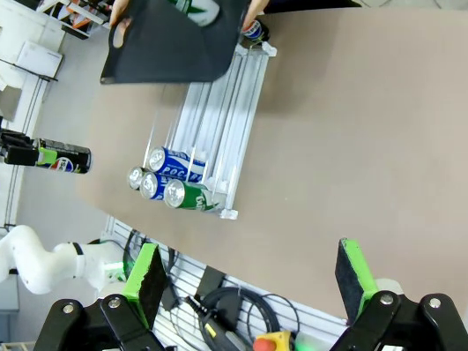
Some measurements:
Is the width of the green can at [187, 196] above 0.78 inches? Answer yes or no.
yes
Can you see whether the Pepsi can at [153, 183] or the rack at [210, 128] is farther from the camera?
the rack
Between the green can at [187, 196] and the Pepsi can at [153, 183], how far is it? Round it.
3 inches
